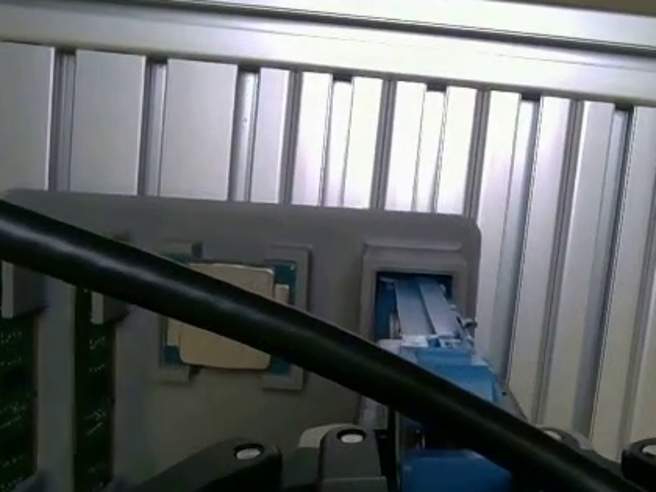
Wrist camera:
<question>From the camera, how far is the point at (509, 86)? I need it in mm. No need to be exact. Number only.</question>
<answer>256</answer>
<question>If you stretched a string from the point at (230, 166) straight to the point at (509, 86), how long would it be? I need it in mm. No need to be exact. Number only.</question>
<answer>125</answer>
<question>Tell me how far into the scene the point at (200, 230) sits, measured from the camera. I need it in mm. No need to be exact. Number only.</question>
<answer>264</answer>
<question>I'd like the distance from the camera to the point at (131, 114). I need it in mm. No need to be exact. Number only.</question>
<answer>271</answer>
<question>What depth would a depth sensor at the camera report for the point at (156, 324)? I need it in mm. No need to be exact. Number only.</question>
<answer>270</answer>
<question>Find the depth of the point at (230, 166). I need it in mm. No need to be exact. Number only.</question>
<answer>270</answer>
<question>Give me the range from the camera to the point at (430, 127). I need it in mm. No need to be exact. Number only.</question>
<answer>261</answer>
